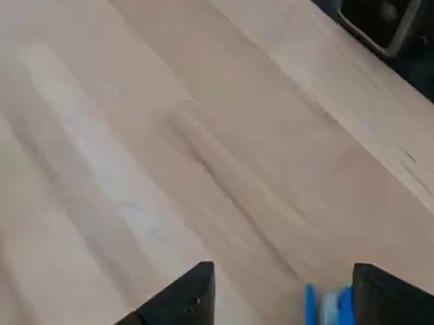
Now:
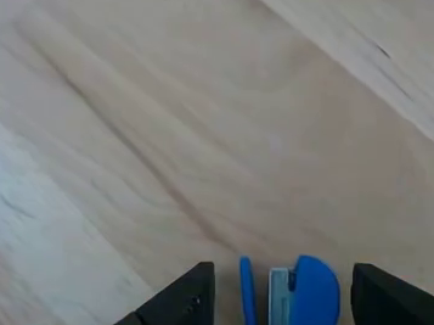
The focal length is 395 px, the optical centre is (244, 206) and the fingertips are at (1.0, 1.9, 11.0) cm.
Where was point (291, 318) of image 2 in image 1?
out of view
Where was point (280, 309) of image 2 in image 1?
[331, 320]
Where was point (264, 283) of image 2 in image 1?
[318, 302]
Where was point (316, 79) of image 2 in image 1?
[365, 173]
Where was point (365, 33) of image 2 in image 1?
[400, 144]
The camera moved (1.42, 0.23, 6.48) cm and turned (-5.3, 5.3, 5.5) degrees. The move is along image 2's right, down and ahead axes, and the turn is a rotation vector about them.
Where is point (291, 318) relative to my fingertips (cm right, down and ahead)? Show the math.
Same point in image 1: out of view, so can't triangulate
Estimated depth ≈ 9.7 cm
Right of the camera = (x − centre x) × depth ÷ focal length = (291 − 244) × 9.7 ÷ 395 = 1.2 cm
Down from the camera = (y − centre y) × depth ÷ focal length = (318 − 206) × 9.7 ÷ 395 = 2.8 cm
Offset = (right, down, depth) − fingertips = (1.2, 2.8, 9.7) − (1.0, 1.9, 11.0) = (0.2, 0.9, -1.3) cm
Between the fingers? yes
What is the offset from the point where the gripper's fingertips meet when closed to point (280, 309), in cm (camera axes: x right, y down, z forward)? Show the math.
Same point in image 1: (331, 320)
Lens distortion: small
With the camera's turn undone = (331, 320) rotated by (5.3, -5.3, -5.5) degrees = (300, 273)
Parallax in y = 273 − 309 = -36 px
Pixels from centre = 273 − 206 = 67 px
Depth = (focal length × move down − pixels from centre × move ahead) ÷ parallax = (395 × 0.23 − 67 × 6.48) ÷ (-36) = (90.85 − 434.16) ÷ (-36) = -343.31 ÷ (-36) = 9.5 cm
Right of the camera = (x − centre x) × depth ÷ focal length = (280 − 244) × 9.5 ÷ 395 = 0.9 cm
Down from the camera = (y − centre y) × depth ÷ focal length = (309 − 206) × 9.5 ÷ 395 = 2.5 cm
Offset = (right, down, depth) − fingertips = (0.9, 2.5, 9.5) − (1.0, 1.9, 11.0) = (-0.1, 0.6, -1.5) cm
Between the fingers? yes
